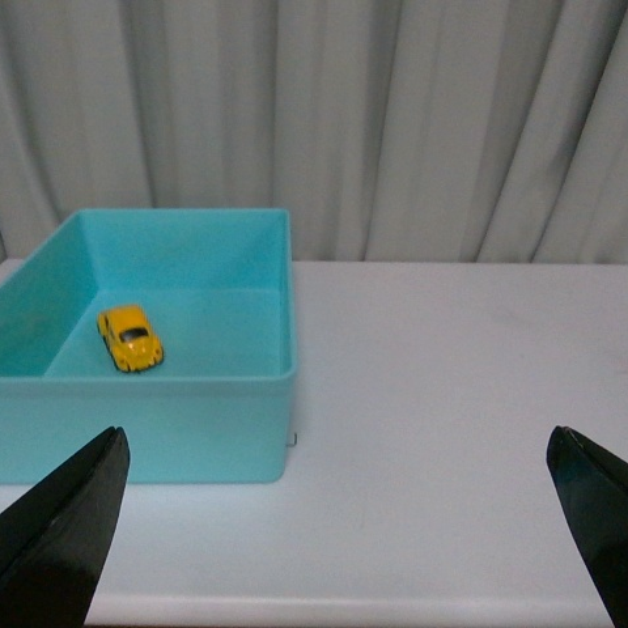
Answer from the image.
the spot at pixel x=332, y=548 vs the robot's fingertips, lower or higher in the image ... lower
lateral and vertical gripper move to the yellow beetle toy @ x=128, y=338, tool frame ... 15.1 cm to the left; 18.6 cm down
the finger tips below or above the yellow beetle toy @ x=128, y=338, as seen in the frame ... below
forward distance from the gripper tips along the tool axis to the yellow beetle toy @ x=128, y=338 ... 33.4 cm
